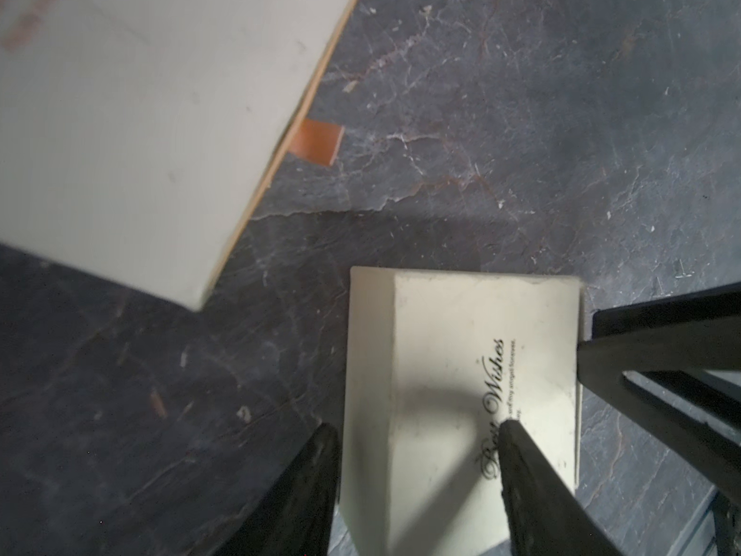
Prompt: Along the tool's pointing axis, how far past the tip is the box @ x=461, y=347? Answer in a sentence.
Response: The approach-axis offset between the TCP and the box @ x=461, y=347 is 1.0 centimetres.

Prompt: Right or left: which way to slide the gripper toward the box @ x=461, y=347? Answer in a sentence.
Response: The box @ x=461, y=347 is positioned to the gripper's right.

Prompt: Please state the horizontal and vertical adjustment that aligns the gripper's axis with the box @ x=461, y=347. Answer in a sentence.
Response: The in-plane displacement from the gripper axis to the box @ x=461, y=347 amounts to 1.3 centimetres right and 2.6 centimetres up.

